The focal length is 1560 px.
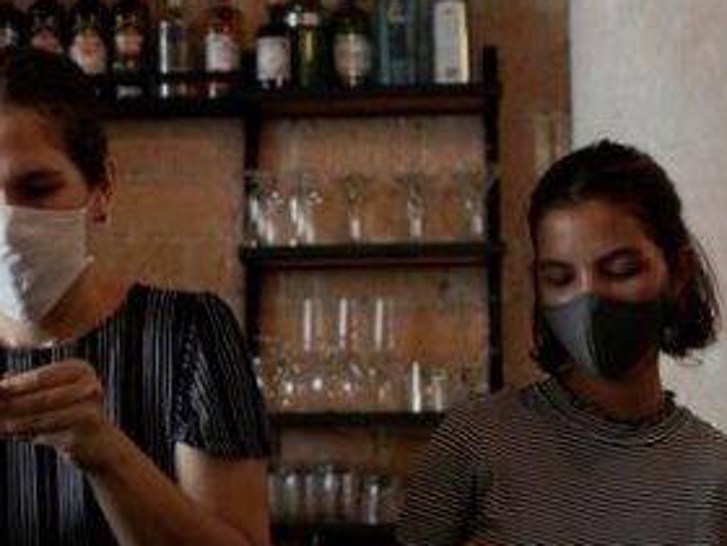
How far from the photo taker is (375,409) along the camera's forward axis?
3.30 meters

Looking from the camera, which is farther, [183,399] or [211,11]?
[211,11]

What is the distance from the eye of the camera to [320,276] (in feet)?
11.3

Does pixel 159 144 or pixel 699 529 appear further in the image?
pixel 159 144

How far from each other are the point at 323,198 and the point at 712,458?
169 centimetres

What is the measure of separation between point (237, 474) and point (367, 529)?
1720 millimetres

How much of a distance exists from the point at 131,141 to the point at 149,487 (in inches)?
85.6

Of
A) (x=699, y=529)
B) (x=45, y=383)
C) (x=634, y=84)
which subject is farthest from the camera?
(x=634, y=84)

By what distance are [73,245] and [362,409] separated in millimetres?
1815

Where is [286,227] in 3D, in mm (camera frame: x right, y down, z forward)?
(-164, -97, 3332)

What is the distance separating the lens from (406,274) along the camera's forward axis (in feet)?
11.3

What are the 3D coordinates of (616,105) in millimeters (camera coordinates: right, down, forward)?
(496, -330, 3103)

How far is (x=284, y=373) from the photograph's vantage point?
3327 mm

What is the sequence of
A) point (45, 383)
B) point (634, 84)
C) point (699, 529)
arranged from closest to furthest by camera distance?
point (45, 383)
point (699, 529)
point (634, 84)

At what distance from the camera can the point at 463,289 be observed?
11.3 ft

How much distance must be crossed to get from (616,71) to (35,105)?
71.3 inches

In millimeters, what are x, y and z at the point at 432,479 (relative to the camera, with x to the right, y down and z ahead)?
(76, 232, 1775)

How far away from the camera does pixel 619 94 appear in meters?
3.09

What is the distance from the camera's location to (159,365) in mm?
1526

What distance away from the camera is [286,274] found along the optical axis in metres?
3.45

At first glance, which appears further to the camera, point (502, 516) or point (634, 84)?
point (634, 84)

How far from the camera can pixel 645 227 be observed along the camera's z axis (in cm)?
181

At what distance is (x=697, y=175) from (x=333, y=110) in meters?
0.83
